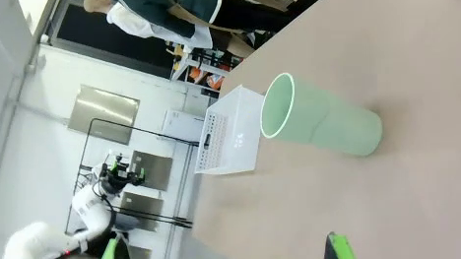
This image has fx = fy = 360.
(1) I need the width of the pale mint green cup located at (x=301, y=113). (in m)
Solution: Around 0.070m across.
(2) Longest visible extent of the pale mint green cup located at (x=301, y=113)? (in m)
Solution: I'd put the pale mint green cup located at (x=301, y=113) at 0.171m.
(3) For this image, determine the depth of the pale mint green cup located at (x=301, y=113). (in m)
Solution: Its depth is about 0.412m.
